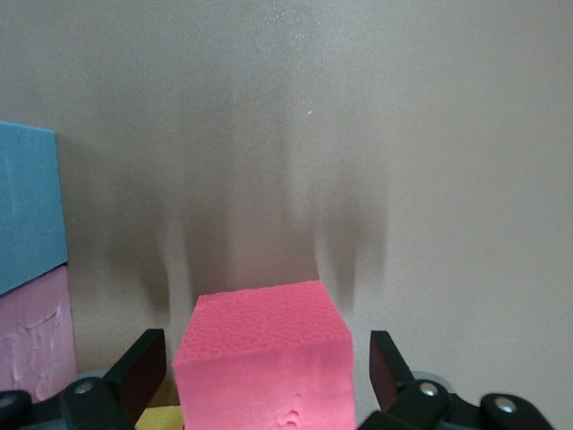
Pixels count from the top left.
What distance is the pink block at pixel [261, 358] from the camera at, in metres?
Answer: 0.111 m
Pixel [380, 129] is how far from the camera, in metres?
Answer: 0.165 m
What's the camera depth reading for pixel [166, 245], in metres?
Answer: 0.162 m
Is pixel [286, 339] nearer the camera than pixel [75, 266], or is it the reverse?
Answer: pixel [286, 339]
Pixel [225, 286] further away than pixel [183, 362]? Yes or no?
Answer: yes
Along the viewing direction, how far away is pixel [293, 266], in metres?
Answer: 0.170 m
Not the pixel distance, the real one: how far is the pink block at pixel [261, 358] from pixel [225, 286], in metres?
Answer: 0.063 m
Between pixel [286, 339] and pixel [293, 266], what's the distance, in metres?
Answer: 0.058 m
